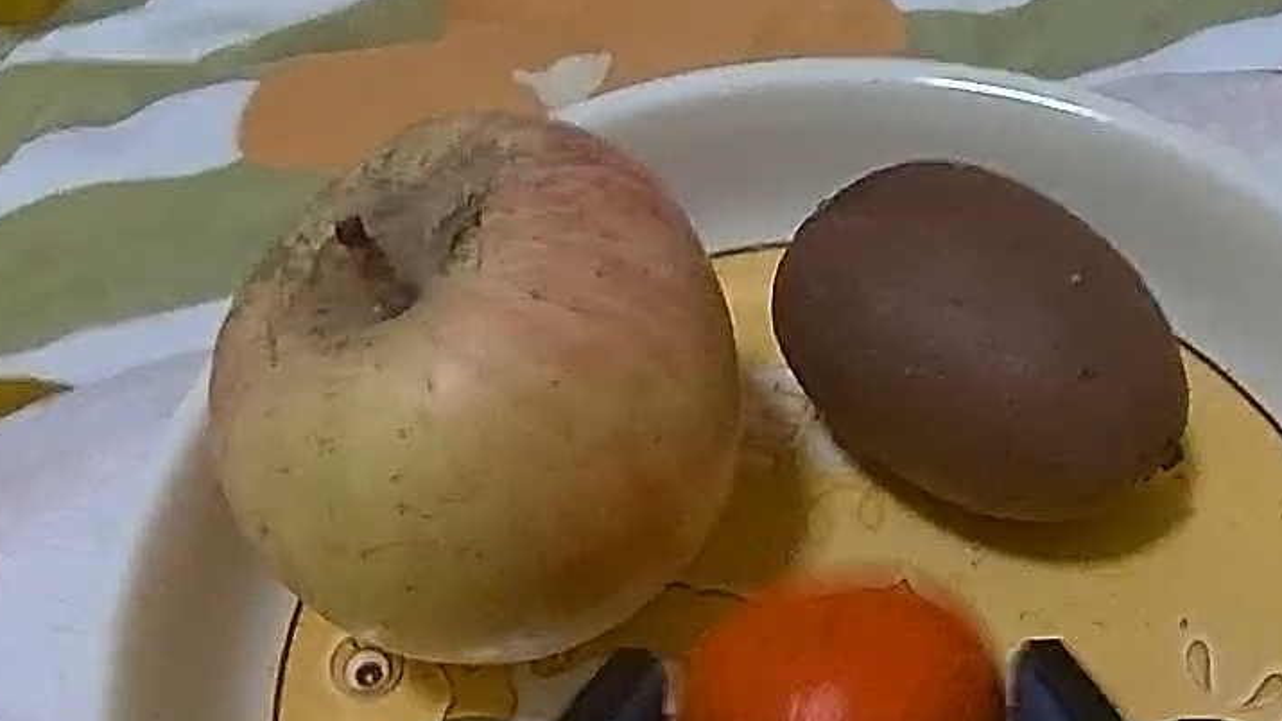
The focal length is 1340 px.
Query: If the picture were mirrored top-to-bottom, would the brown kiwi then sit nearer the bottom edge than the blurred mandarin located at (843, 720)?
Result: yes
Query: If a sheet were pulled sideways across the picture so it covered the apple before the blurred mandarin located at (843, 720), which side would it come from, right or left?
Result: left
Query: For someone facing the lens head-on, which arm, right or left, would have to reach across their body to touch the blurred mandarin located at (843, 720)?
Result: right
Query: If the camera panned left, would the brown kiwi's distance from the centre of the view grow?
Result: yes
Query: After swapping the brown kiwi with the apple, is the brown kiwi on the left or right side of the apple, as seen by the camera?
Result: left
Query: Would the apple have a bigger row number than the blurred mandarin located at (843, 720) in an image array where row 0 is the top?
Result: no
